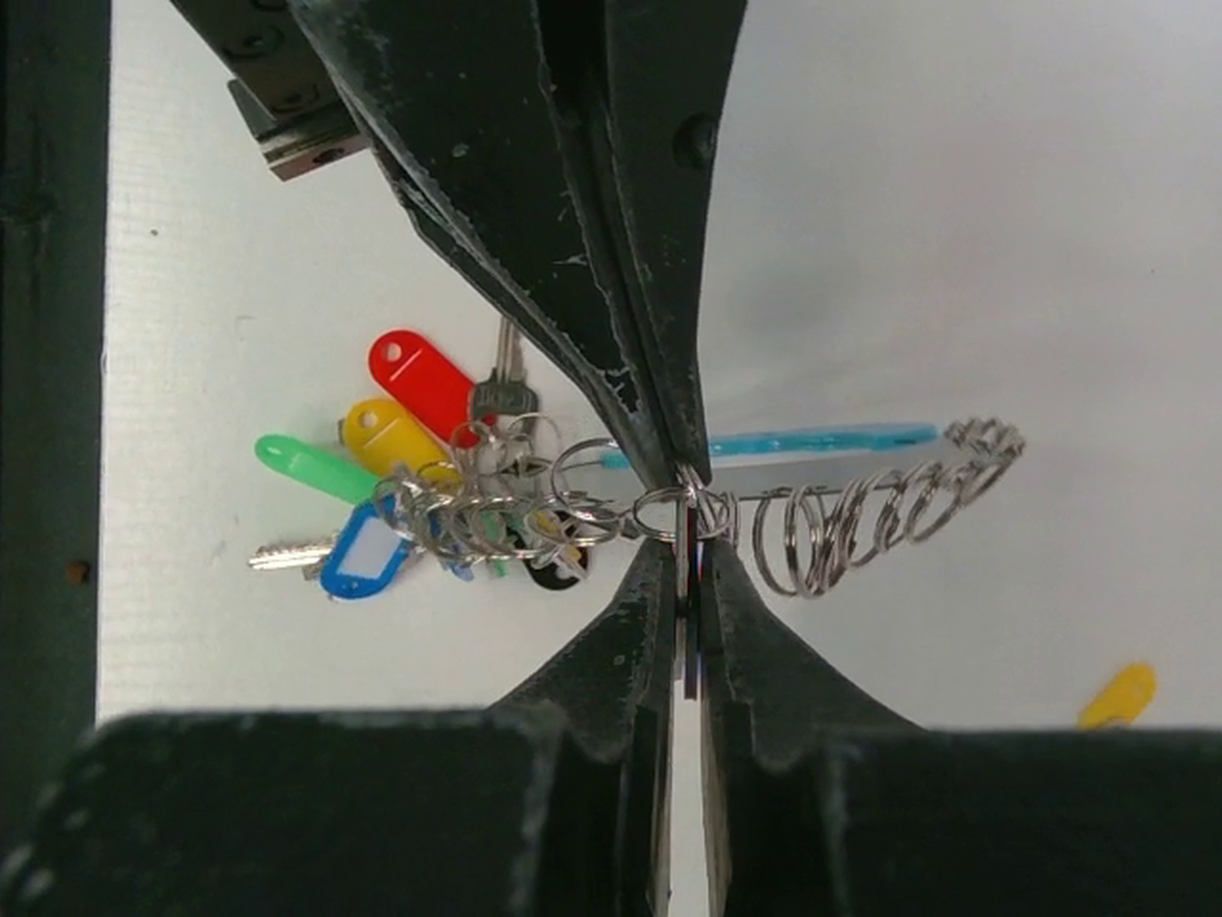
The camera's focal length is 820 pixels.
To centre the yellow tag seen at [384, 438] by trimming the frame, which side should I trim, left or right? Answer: Right
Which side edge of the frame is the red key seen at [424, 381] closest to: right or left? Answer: Left
